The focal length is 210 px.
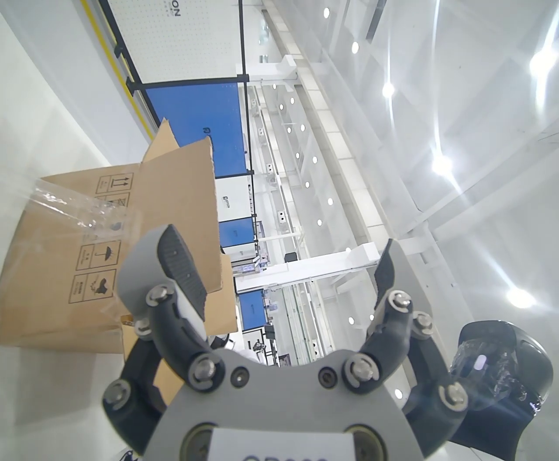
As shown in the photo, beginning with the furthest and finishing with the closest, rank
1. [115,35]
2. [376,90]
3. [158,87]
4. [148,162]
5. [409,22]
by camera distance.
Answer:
[376,90], [409,22], [158,87], [115,35], [148,162]

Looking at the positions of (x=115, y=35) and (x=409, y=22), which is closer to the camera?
(x=115, y=35)

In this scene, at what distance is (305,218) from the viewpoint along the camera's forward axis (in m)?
7.561

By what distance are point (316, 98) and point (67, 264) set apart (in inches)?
298.83

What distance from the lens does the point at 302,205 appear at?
7.676 metres

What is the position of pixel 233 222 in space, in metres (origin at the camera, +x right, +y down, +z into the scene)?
(-1.109, -0.169, 4.512)

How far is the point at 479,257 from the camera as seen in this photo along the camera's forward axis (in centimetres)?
352.7

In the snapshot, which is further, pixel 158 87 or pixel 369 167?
pixel 369 167

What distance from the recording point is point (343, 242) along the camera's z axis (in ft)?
20.826

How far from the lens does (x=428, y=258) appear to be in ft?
14.733

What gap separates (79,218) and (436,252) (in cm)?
531.8

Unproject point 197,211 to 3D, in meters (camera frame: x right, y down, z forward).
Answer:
(-0.106, -0.022, 0.250)

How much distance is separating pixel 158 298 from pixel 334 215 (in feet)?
22.120

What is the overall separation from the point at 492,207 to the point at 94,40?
524.0 centimetres

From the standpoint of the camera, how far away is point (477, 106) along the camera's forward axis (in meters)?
3.109

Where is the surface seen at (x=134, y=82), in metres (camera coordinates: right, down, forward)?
(-1.451, -1.411, 1.889)

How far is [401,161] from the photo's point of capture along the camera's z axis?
465.6cm

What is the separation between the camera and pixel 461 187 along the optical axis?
3595mm

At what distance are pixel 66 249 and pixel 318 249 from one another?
7194 mm

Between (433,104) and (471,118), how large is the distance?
783 millimetres

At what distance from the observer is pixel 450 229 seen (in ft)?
12.972

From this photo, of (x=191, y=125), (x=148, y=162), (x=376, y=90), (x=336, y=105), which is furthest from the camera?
(x=336, y=105)

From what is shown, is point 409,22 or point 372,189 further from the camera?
point 372,189
